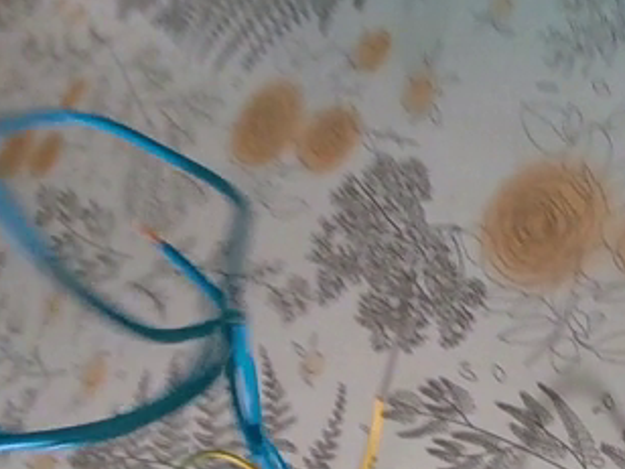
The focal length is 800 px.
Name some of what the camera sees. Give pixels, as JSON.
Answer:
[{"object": "blue cable", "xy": [258, 443]}]

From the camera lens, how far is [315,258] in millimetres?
291

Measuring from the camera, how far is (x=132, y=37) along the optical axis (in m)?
0.451

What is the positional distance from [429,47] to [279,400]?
5.48 inches

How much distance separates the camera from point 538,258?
22.9cm

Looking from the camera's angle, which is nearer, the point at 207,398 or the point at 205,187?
the point at 207,398

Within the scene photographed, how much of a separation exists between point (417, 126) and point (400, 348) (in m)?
0.082

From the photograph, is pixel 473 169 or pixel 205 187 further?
pixel 205 187

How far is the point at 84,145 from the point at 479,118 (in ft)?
0.815

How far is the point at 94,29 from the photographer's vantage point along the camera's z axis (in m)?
0.487

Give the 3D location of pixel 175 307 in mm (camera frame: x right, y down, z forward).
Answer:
(-55, 30, 335)

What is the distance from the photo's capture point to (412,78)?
0.963ft

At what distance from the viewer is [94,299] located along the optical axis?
0.376m

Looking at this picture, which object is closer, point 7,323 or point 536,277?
point 536,277

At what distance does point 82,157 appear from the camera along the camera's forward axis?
0.437 m

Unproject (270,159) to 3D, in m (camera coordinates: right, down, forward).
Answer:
(-0.016, -0.030, 0.331)

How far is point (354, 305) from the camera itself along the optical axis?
0.886 ft

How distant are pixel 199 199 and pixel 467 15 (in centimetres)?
13.9
